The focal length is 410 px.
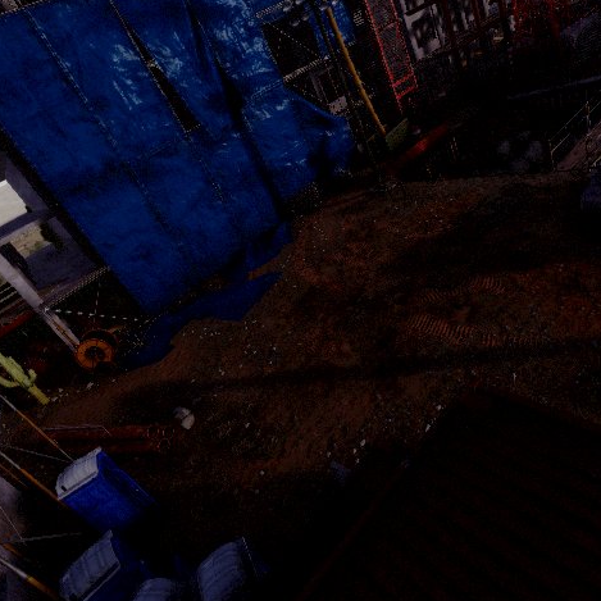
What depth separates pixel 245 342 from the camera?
18.0 m

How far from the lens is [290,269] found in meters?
22.0

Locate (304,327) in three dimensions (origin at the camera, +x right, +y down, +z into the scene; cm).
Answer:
(15, 110, 1698)

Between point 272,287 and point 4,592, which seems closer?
point 4,592

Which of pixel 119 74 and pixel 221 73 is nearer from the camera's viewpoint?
pixel 119 74

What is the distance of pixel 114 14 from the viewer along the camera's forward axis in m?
20.8

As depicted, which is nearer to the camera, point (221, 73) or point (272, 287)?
point (272, 287)

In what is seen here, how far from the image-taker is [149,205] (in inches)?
927

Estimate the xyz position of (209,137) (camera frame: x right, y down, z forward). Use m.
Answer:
(-5.60, -10.00, 24.83)

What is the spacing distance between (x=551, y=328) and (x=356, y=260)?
960cm

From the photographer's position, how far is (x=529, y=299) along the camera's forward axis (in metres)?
12.6

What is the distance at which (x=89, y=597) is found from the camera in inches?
330

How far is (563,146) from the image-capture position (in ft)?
87.3

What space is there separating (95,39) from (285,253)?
48.3ft

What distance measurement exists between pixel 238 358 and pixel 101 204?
12197mm

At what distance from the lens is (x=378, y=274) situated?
58.6 feet

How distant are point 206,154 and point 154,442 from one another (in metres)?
17.6

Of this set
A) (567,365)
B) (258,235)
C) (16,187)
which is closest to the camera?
(567,365)

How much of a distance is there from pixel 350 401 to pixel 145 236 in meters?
16.8

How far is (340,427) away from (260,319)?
26.8 ft

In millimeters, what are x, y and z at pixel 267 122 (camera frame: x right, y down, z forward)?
(-2230, -11865, 26846)

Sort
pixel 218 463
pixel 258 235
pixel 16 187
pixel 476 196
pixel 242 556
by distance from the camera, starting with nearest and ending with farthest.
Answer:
pixel 242 556
pixel 218 463
pixel 476 196
pixel 258 235
pixel 16 187

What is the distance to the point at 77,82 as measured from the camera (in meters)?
20.5
